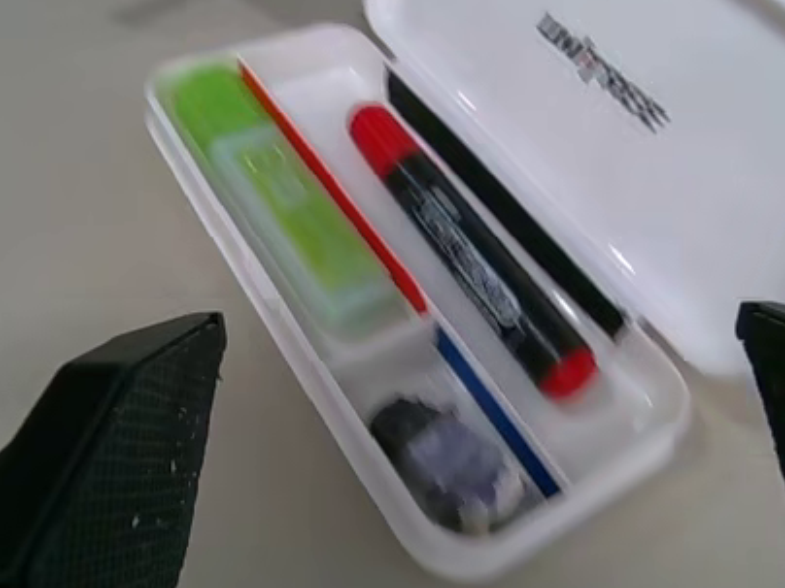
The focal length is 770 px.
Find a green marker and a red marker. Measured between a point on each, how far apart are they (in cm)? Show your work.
Green marker: at (261, 175), depth ≈ 24.0 cm
Red marker: at (537, 334), depth ≈ 21.3 cm
Offset in the image plane ≈ 9.5 cm
Depth offset = 24.0 - 21.3 = 2.7 cm
Distance = sqrt(offset in the image plane^2 + depth offset^2) = sqrt(9.5^2 + 2.7^2) = 9.9 cm
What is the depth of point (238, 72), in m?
0.272
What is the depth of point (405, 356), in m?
0.213
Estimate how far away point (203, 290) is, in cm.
22.7
